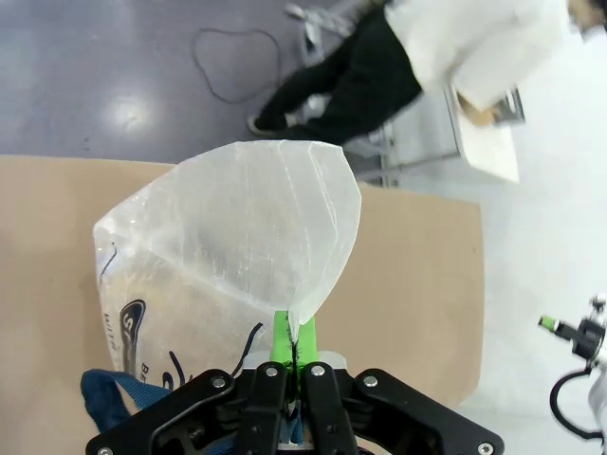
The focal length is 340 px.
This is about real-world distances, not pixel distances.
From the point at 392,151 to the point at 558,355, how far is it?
5.148 ft

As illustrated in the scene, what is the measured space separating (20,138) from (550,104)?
2.265 meters

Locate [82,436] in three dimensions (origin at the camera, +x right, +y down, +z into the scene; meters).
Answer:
(-0.279, 0.259, 0.316)

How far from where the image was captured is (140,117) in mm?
1278

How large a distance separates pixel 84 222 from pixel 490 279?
163.4 centimetres

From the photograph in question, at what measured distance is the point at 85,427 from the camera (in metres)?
0.322

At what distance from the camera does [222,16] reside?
1.535 metres

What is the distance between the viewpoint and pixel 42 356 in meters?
0.306

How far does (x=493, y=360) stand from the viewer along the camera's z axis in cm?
142.5

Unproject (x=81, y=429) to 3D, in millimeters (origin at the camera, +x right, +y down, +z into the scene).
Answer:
(-280, 249, 317)

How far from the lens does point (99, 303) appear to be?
1.178ft

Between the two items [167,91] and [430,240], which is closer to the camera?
[430,240]

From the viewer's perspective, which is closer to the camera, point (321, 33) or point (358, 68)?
point (358, 68)

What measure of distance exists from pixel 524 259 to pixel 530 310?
23.7 centimetres

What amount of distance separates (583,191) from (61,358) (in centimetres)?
172.2

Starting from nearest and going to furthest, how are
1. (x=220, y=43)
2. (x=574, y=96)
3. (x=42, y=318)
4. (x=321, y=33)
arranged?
(x=42, y=318), (x=574, y=96), (x=220, y=43), (x=321, y=33)

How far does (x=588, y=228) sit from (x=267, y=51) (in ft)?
5.910

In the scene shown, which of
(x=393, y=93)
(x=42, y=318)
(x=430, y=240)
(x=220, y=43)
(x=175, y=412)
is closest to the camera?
(x=175, y=412)

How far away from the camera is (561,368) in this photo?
3.588 feet

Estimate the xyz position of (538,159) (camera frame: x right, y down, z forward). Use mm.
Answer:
(1078, -334, 1299)

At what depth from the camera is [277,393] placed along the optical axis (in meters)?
0.091

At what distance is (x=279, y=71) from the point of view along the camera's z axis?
5.648 feet
